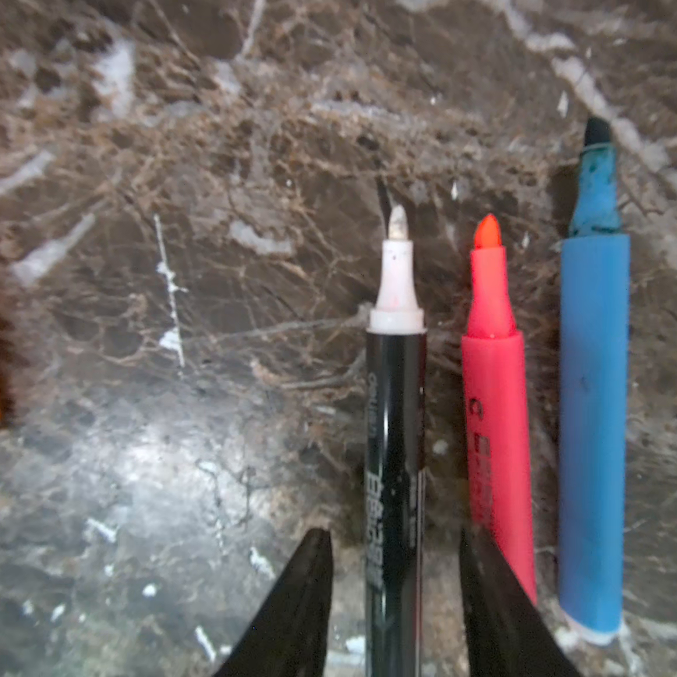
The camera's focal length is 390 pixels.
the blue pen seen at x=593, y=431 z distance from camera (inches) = 4
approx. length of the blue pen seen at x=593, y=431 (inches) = 5
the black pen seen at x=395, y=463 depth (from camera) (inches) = 3
